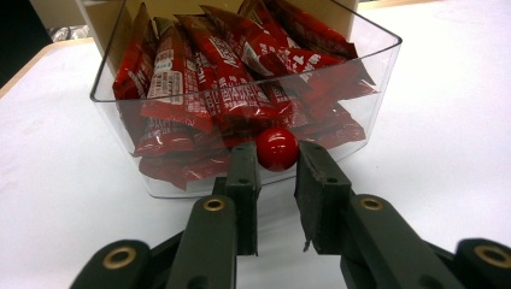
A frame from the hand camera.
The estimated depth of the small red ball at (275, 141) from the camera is 9.6 cm.
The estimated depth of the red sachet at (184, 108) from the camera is 9.0 cm.
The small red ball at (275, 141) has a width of 1.5 cm.
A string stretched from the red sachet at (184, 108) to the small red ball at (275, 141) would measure 3.4 cm.
